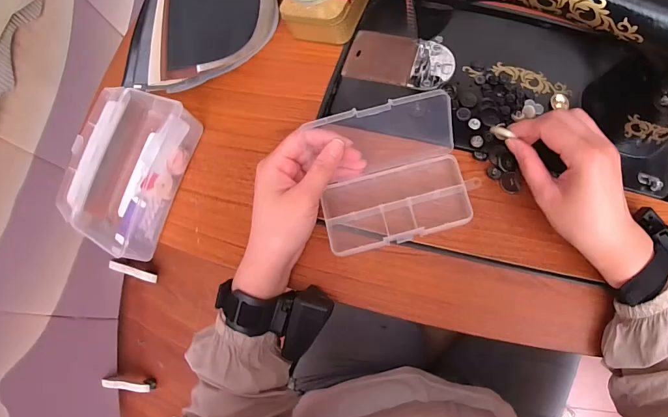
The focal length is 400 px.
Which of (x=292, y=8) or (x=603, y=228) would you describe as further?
(x=292, y=8)

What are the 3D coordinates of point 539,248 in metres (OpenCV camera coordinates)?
(0.183, 0.037, 0.325)

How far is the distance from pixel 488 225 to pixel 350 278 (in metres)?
0.134

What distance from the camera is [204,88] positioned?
45.0cm

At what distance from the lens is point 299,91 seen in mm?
413

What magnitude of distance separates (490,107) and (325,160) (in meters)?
0.172

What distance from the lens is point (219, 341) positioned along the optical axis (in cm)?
33.0

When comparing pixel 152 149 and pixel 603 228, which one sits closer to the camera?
pixel 603 228

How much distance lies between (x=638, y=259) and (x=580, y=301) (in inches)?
3.07

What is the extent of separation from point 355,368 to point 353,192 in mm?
291

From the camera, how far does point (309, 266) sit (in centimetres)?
36.7

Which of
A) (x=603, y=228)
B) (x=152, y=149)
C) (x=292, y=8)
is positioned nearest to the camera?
(x=603, y=228)

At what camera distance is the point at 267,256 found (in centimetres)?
32.6

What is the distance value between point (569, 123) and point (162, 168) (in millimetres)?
402

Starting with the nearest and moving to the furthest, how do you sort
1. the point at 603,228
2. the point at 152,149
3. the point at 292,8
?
1. the point at 603,228
2. the point at 292,8
3. the point at 152,149

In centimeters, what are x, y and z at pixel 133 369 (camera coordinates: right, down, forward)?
(-75.7, 56.5, 124.4)

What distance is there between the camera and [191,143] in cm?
43.0

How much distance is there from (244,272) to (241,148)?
0.147 meters

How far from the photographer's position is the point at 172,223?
417mm

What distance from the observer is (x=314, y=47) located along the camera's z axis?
0.421 metres

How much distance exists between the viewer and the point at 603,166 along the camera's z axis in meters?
0.235

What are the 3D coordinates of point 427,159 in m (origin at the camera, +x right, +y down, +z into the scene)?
(0.085, -0.045, 0.359)
